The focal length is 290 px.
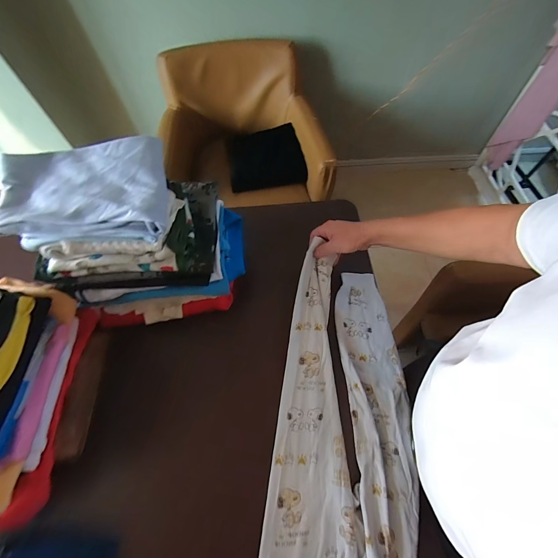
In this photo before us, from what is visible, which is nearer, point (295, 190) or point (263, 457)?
point (263, 457)

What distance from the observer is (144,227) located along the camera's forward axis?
0.440 m

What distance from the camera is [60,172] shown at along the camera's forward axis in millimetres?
461

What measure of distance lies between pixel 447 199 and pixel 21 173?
2259mm

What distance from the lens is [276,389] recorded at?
3.054ft

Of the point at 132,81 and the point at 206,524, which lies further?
the point at 132,81

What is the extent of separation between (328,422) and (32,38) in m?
1.809

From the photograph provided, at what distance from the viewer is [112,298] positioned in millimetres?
591

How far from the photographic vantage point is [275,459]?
55.2 cm

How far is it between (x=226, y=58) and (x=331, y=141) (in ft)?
2.625

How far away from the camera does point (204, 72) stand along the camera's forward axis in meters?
1.225

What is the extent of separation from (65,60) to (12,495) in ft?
5.522

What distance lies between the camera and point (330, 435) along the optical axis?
0.557 m

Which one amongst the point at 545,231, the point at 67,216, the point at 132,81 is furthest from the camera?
the point at 132,81

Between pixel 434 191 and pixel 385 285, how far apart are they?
0.948 metres

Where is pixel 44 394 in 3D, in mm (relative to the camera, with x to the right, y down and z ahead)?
(-395, 195, 522)

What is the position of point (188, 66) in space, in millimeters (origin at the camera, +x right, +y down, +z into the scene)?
(-365, -868, 1204)

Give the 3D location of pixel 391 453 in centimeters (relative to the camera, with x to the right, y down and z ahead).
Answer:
(20.8, 32.1, 53.8)

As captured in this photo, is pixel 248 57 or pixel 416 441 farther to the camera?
pixel 248 57

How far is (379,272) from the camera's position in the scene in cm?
171.5

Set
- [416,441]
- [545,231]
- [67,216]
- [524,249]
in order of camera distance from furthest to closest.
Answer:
1. [67,216]
2. [416,441]
3. [524,249]
4. [545,231]

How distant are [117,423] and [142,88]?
5.465 feet

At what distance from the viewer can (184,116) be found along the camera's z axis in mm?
1211
